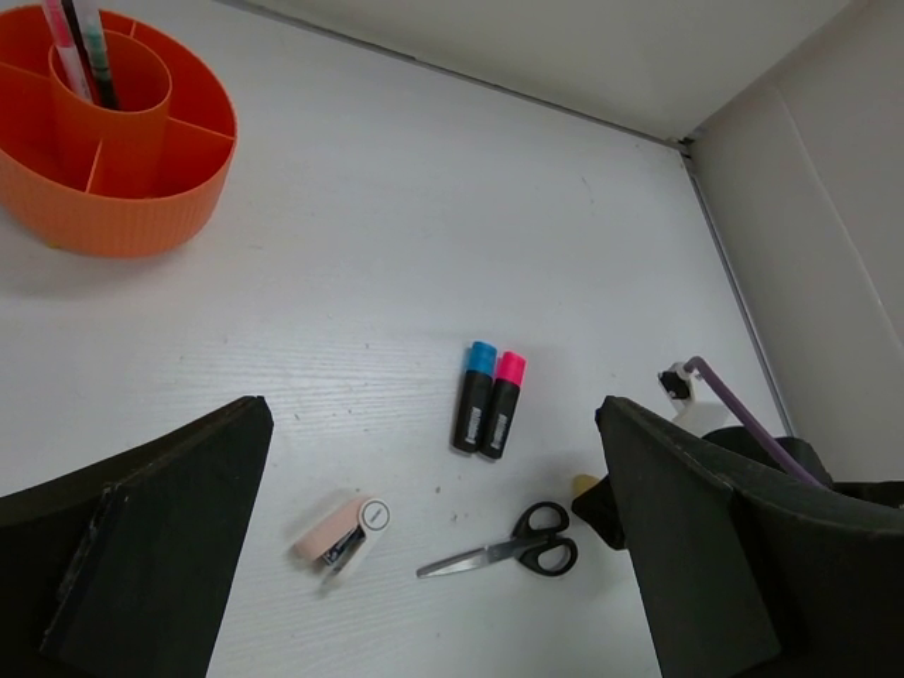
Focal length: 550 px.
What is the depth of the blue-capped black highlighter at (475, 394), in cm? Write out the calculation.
Real size ≈ 10.6 cm
Edges: (463, 451), (487, 343)
Apparent size = √((487 − 463)² + (451 − 343)²) = 111 px
Depth = focal length × real size ÷ apparent size = 550 × 10.6 ÷ 111 = 52.5 cm
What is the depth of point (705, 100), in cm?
85.2
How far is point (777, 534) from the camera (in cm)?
6.9
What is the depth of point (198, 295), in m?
0.420
